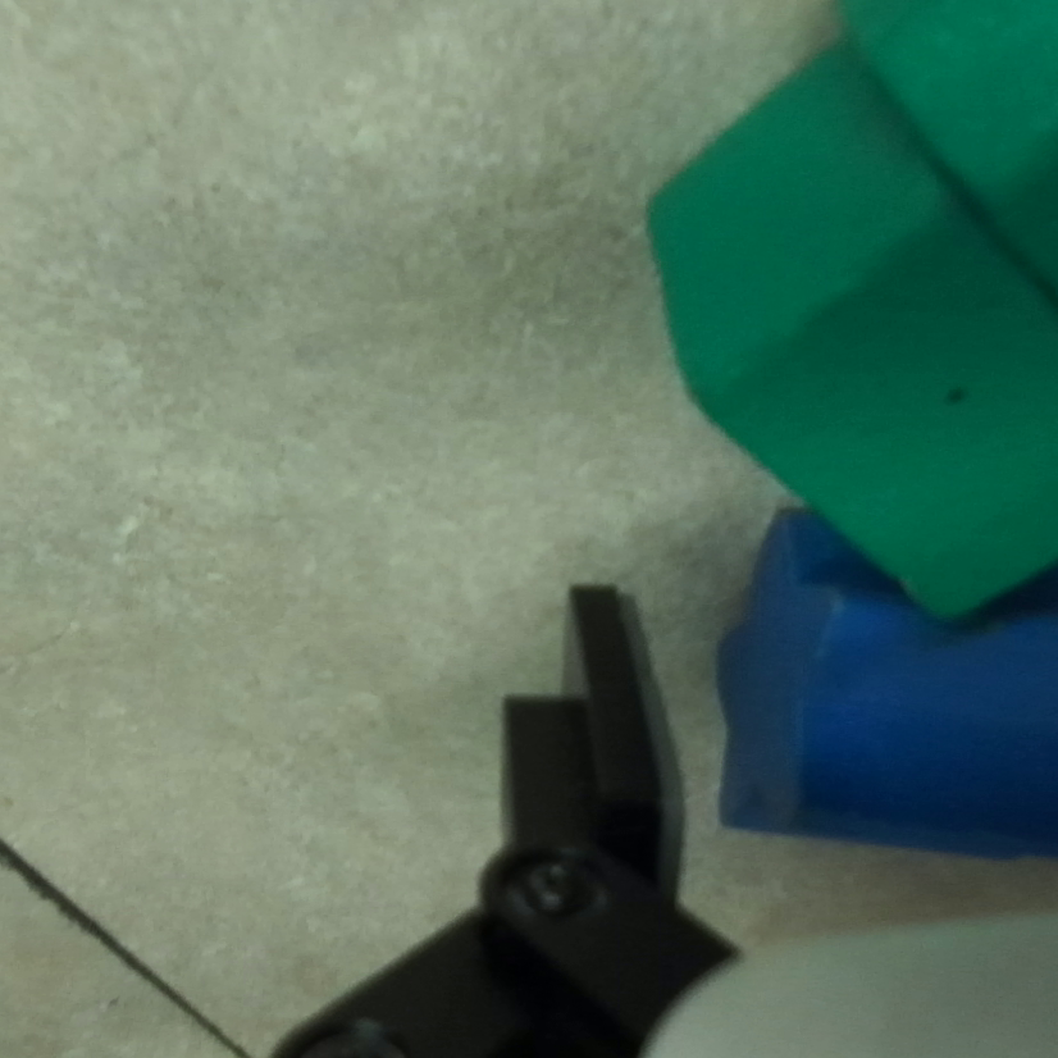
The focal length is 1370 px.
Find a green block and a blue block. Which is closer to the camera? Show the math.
Green block: pixel (890, 363), depth: about 11.4 cm
Blue block: pixel (933, 733), depth: about 15.5 cm
Depths: 11.4 < 15.5
Closer to the camera: green block
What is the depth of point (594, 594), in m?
0.139
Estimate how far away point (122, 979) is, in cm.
25.3
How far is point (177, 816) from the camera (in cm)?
22.0
